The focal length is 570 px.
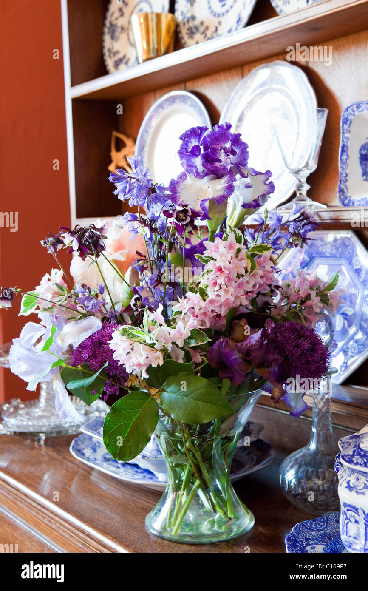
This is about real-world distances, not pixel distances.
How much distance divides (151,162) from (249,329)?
37.5 inches

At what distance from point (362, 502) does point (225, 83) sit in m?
1.02

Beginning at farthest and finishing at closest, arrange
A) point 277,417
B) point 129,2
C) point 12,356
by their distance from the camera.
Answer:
point 129,2, point 277,417, point 12,356

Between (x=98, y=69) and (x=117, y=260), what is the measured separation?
979mm

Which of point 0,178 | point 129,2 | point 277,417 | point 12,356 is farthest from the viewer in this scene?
point 0,178

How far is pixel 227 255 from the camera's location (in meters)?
0.61

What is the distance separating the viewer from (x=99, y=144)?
158cm

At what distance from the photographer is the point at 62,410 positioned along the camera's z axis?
2.29 feet

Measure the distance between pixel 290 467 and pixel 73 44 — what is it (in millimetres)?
1184

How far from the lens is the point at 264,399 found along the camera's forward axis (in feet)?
4.07

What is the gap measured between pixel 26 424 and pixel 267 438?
1.63 ft

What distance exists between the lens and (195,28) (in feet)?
4.35

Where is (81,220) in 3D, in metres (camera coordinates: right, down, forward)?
(-0.27, -0.20, 1.52)

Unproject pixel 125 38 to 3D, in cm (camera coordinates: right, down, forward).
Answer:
(-15, -67, 149)

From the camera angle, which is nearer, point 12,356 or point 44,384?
point 12,356

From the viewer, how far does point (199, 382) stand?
0.63 m

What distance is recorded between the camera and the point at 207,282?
61cm

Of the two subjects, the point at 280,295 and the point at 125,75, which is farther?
the point at 125,75

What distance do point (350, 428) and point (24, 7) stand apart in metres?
1.72

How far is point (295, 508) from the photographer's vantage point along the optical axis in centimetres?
84

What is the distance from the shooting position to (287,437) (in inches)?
43.7

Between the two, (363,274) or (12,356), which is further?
(363,274)

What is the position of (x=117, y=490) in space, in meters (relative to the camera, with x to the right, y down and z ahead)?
(-0.11, 0.31, 0.92)
